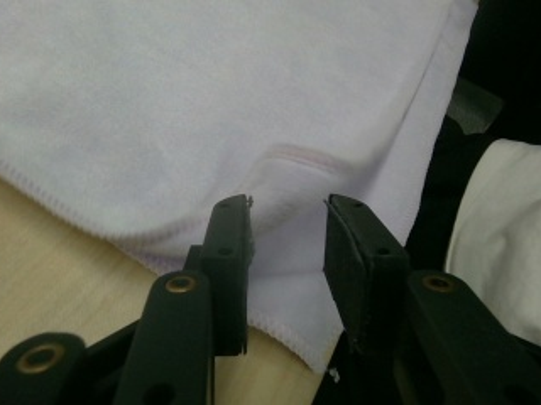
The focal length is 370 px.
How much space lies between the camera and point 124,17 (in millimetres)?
190

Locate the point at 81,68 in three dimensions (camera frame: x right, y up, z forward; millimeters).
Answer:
(-87, 62, 163)

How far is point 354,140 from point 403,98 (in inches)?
2.07

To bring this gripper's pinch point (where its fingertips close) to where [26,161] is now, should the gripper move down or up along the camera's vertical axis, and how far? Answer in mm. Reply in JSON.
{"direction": "up", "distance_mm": 21}

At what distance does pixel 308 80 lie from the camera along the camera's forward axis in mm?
201

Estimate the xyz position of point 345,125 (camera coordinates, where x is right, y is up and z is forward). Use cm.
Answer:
(3.8, 3.9, 19.0)

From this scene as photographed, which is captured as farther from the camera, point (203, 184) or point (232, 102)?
point (232, 102)

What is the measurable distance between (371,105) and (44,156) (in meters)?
0.16

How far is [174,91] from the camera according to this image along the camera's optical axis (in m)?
0.17

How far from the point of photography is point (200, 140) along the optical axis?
0.536 ft

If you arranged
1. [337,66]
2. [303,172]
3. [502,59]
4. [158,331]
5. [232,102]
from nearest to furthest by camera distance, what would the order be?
[158,331], [303,172], [232,102], [337,66], [502,59]

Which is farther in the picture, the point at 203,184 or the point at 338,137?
the point at 338,137

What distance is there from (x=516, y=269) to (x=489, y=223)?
0.05m

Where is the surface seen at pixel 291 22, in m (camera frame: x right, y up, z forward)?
(0.013, 0.110, 0.224)

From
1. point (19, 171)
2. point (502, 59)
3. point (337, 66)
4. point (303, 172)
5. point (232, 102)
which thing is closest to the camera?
point (19, 171)

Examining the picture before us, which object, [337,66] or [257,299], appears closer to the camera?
[257,299]

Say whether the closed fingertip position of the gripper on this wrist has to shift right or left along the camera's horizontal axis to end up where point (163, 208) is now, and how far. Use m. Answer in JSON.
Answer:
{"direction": "left", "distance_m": 0.044}

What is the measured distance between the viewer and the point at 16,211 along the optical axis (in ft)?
0.42

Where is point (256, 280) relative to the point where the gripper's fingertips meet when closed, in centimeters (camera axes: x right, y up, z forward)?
(-0.9, -2.1, 1.4)

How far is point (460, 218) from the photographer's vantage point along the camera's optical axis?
26.7 centimetres

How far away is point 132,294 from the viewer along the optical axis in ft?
0.41

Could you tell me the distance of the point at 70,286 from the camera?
0.409 ft

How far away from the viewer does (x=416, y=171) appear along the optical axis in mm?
191

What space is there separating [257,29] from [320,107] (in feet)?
0.21

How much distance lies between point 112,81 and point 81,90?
0.01 m

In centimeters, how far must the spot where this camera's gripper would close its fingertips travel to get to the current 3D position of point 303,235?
3.6
